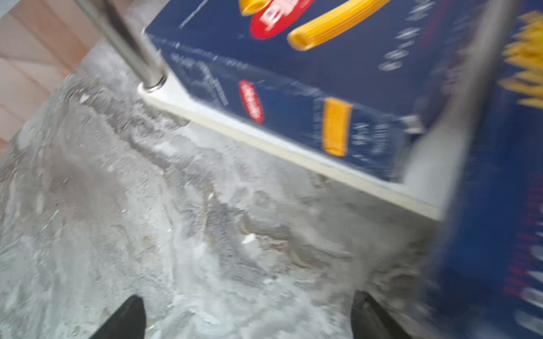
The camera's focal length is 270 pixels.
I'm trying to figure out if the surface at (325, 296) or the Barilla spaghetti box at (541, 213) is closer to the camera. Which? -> the Barilla spaghetti box at (541, 213)
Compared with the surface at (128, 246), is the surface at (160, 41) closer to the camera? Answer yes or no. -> yes
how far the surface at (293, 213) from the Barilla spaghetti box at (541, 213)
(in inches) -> 6.3 in
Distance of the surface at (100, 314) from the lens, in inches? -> 9.7 in
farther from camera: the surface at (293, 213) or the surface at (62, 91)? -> the surface at (62, 91)
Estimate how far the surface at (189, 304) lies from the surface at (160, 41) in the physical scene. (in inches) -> 8.1 in
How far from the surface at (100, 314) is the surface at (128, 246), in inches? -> 2.4 in
